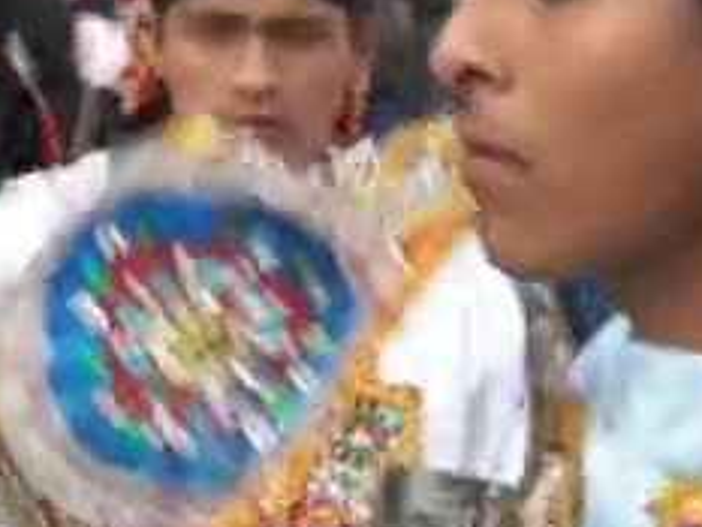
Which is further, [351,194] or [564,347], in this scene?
[564,347]

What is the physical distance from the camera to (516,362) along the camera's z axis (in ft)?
14.8

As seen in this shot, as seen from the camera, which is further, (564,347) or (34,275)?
(564,347)

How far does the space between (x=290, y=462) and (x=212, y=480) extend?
0.06 metres

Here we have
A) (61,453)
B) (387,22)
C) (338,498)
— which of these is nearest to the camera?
(61,453)

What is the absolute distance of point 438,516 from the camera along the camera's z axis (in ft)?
11.1

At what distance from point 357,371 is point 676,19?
0.99 feet

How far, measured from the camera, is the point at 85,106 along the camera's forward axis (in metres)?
7.07

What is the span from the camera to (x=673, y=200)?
302cm

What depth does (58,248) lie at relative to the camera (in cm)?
299

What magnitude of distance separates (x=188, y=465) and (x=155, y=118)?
2785 millimetres

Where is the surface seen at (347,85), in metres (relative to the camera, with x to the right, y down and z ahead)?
(0.00, -0.17, 5.39)

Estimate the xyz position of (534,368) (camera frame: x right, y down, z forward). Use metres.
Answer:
(0.12, 0.07, 3.78)

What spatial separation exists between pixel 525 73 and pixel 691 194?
0.38 feet

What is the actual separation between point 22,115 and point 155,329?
3420 mm

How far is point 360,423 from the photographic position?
385 cm

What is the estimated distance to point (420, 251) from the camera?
11.3ft

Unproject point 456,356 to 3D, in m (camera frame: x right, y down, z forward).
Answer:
(0.09, 0.08, 4.58)

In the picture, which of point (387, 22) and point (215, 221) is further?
point (387, 22)

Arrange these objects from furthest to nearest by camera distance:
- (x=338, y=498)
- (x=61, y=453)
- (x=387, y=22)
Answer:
(x=387, y=22) > (x=338, y=498) > (x=61, y=453)

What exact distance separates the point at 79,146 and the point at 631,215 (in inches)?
154

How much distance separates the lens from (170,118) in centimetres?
541

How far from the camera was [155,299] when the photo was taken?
9.73 ft
